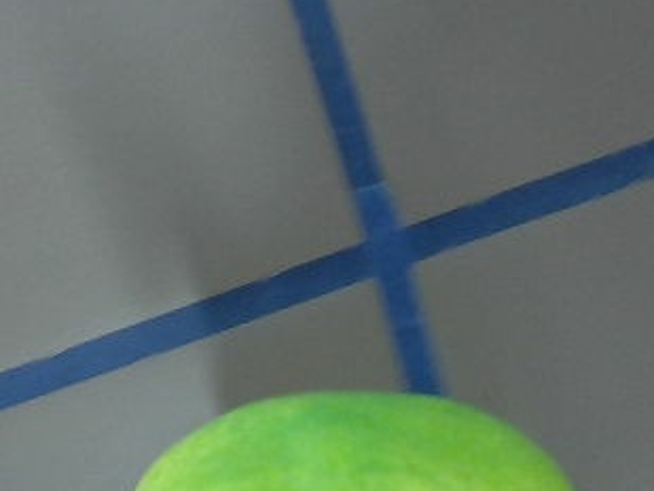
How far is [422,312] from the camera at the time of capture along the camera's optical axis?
26.8 cm

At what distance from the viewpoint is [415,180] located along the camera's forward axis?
0.27 m

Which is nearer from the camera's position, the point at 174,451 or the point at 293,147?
the point at 174,451

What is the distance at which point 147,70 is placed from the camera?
0.864ft

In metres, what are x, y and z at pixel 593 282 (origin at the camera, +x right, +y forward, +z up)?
(0.072, 0.269, -0.010)

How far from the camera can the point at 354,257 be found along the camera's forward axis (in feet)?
0.88

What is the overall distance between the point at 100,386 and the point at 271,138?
8.3 cm

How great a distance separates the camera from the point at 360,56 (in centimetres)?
26.5

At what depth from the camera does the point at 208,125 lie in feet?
0.87

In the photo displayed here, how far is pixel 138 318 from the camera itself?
26.6 centimetres

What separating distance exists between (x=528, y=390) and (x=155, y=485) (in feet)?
0.45

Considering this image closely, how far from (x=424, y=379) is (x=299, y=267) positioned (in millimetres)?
46

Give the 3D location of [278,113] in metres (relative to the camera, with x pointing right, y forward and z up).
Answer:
(-0.013, 0.265, 0.036)

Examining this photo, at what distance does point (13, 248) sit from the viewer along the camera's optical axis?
264mm

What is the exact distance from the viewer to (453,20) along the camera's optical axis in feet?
0.87

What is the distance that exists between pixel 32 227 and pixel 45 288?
17 mm

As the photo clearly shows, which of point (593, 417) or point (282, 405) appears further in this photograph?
point (593, 417)

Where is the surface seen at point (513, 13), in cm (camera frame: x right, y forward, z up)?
(5.0, 26.5, 6.2)

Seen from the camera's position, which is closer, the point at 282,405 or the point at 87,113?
the point at 282,405

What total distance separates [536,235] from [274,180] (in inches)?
2.86
